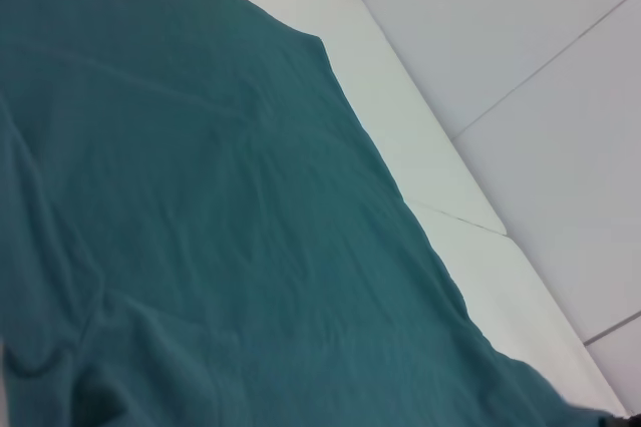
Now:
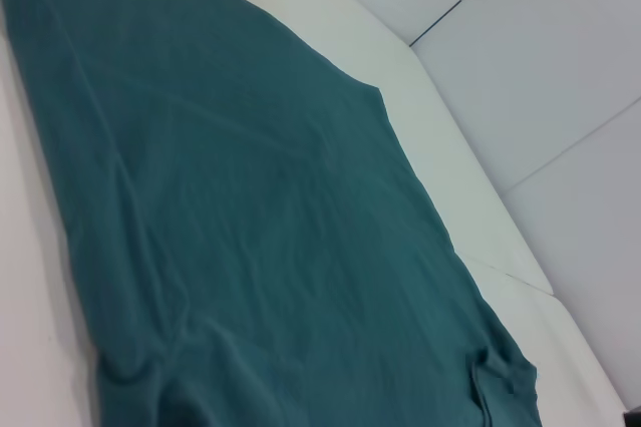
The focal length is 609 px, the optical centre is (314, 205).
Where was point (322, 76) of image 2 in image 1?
[257, 28]
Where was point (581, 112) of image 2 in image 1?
[527, 50]
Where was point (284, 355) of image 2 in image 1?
[217, 326]
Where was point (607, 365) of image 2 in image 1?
[560, 300]
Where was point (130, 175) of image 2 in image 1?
[35, 150]
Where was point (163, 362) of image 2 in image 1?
[74, 350]
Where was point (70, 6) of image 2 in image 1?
out of view
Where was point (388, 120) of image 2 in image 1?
[331, 71]
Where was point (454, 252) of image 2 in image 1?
[403, 201]
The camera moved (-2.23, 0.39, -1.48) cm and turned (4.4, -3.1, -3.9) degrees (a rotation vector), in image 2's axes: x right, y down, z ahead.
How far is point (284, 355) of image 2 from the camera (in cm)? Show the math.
In image 1: (217, 326)
Lens distortion: small
Without the rotation = (217, 326) rotated by (-4.4, 3.1, 3.9) degrees = (239, 368)
Parallax in x = 239 - 284 = -45 px
Pixels from centre = 239 - 314 = -75 px
Depth = (focal length * move right - pixels from centre * move ahead) / parallax = (609 * (-2.23) - (-75) * (-1.48)) / (-45) = (-1358.07 - 111) / (-45) = -1469.07 / (-45) = 32.6 cm
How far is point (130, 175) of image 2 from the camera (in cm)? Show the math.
In image 1: (35, 150)
Lens distortion: small
Without the rotation = (35, 150) rotated by (-4.4, 3.1, 3.9) degrees = (78, 180)
Parallax in x = 78 - 130 = -52 px
Pixels from centre = 78 - 314 = -236 px
Depth = (focal length * move right - pixels from centre * move ahead) / parallax = (609 * (-2.23) - (-236) * (-1.48)) / (-52) = (-1358.07 - 349.28) / (-52) = -1707.35 / (-52) = 32.8 cm
